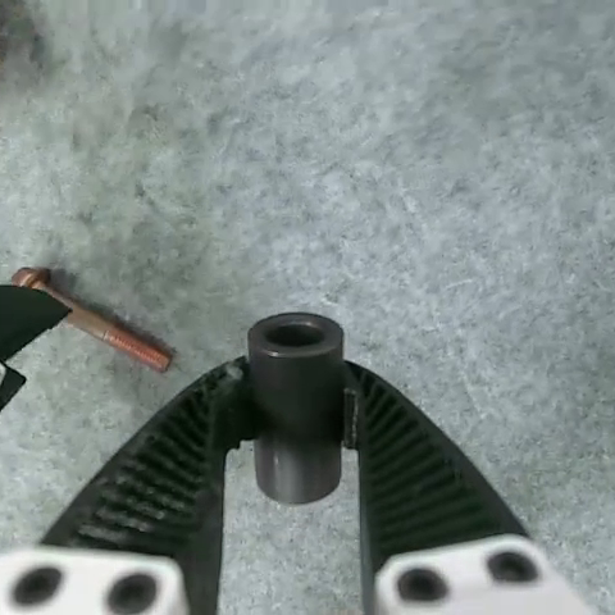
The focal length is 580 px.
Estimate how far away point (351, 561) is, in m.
0.271
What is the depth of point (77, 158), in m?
0.248
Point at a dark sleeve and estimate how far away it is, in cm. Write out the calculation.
Pixel: (297, 372)
Opposite edges: (297, 313), (297, 504)
Size in the image = 504 - 313 = 191 px
Real size ≈ 4.3 cm
Distance = focal length · real size / size in the image = 580 · 4.3 / 191 = 13.1 cm
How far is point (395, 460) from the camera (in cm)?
10.3
